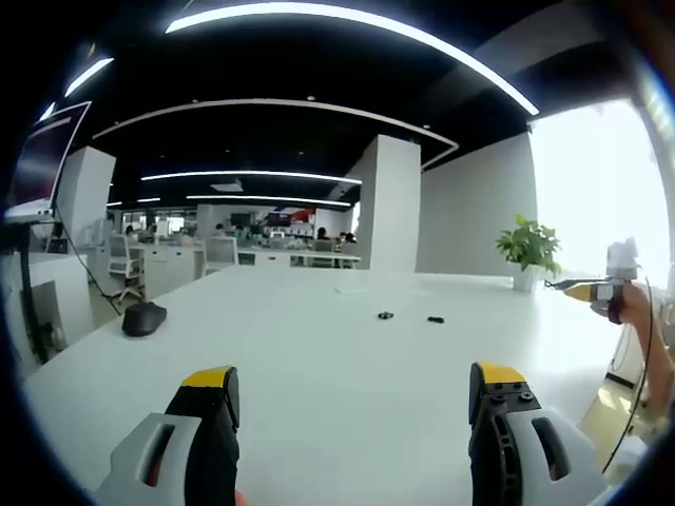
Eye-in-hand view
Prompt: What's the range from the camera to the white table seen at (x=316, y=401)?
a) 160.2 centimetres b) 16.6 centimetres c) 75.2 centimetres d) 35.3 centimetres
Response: b

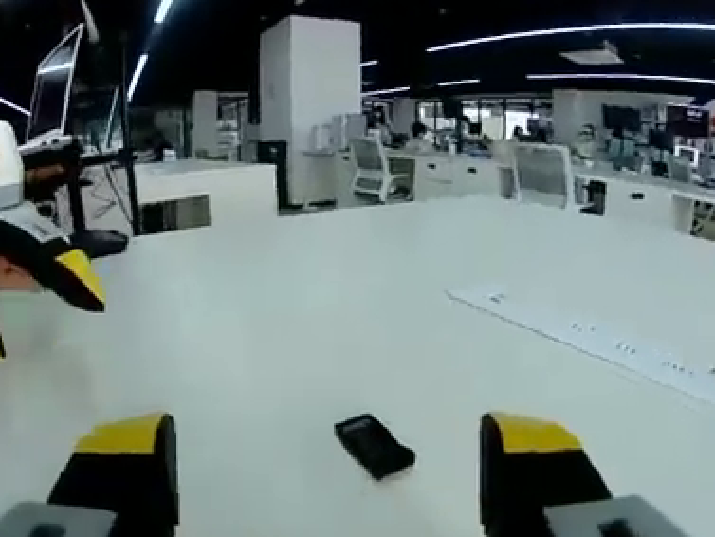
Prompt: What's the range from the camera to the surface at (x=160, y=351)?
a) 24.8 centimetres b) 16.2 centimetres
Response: a

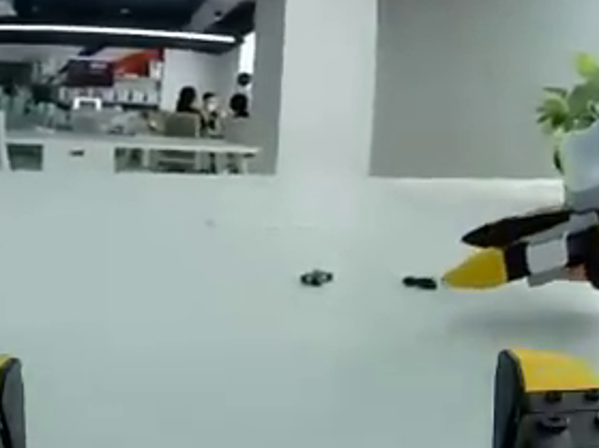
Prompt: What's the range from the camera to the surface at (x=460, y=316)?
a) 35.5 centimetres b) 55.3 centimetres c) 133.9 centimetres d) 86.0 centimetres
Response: a

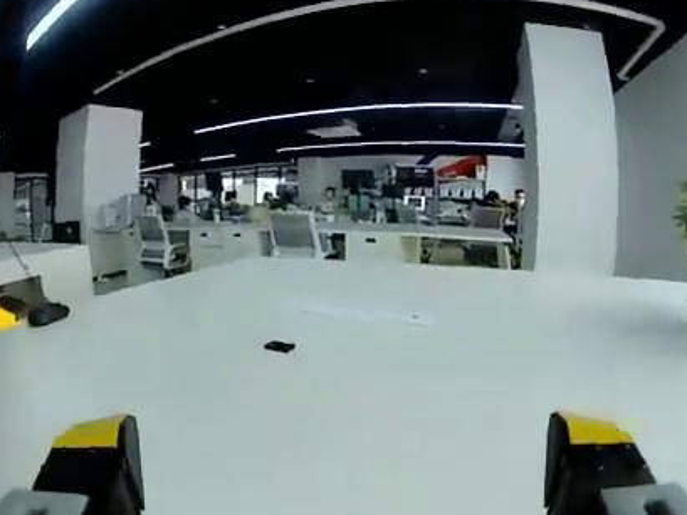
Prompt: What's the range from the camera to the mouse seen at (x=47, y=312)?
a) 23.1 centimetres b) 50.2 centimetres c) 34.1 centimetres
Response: b

